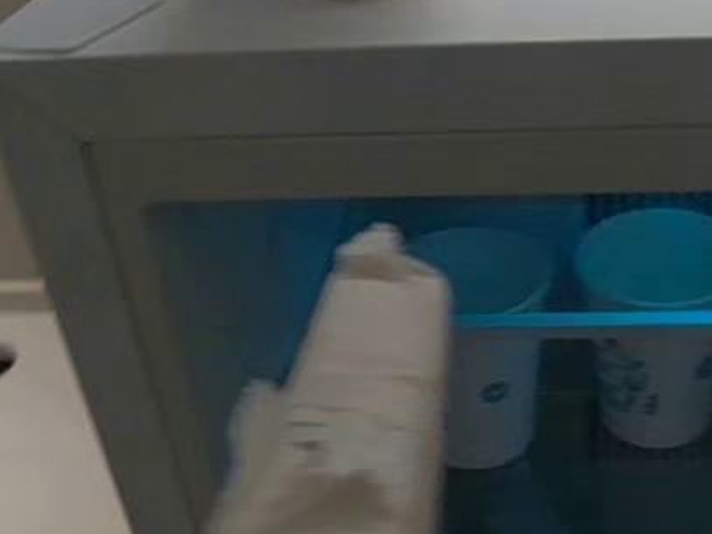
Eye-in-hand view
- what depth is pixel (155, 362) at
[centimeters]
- approximately 32.7 cm
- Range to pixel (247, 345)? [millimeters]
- approximately 374 mm
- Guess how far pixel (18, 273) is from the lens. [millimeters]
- approximately 1063 mm
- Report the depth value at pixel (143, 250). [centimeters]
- approximately 30.7 cm
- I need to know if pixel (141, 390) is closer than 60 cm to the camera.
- yes
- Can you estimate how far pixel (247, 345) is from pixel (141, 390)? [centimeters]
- approximately 5.1 cm
